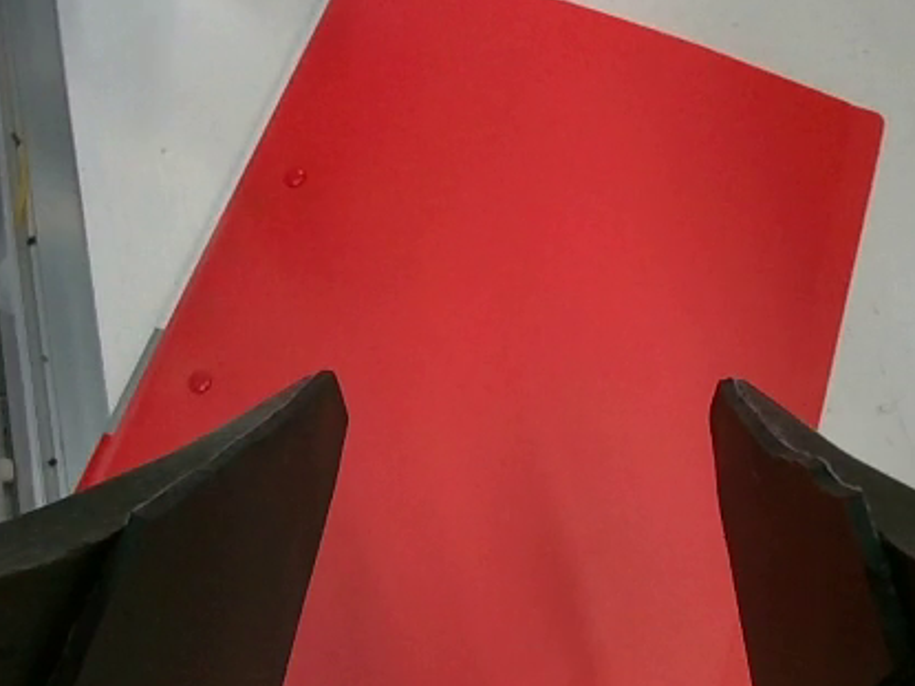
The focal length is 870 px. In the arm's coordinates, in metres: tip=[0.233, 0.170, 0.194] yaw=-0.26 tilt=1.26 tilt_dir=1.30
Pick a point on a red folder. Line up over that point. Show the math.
Red folder: at (525, 212)
Going straight down, the gripper lands at: (528, 523)
Offset right in the picture ≈ -0.004 m
Offset up in the picture ≈ 0.120 m
Picture right, in the arm's axes = (cos(yaw), sin(yaw)) = (cos(-0.26), sin(-0.26)) = (0.966, -0.257)
Picture up, in the arm's axes = (-sin(yaw), cos(yaw)) = (0.257, 0.966)
Move = offset right · picture right + offset up · picture up = -0.004 · (0.966, -0.257) + 0.120 · (0.257, 0.966) = (0.027, 0.117) m
Goal = tip + move = (0.233, 0.170) + (0.027, 0.117) = (0.260, 0.287) m
Distance to move = √(0.027² + 0.117²) = 0.120 m
Lined up to begin with (within 0.02 m)? 0.120 ≥ 0.02, so no
